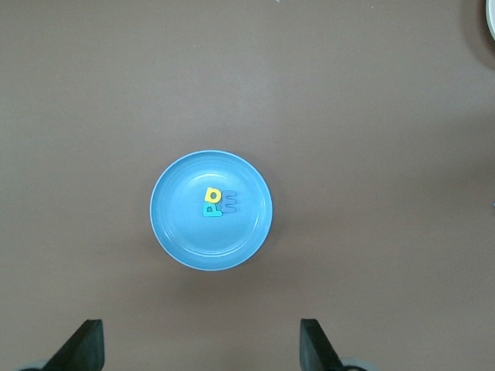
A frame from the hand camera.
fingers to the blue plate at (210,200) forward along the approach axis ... 15.3 inches
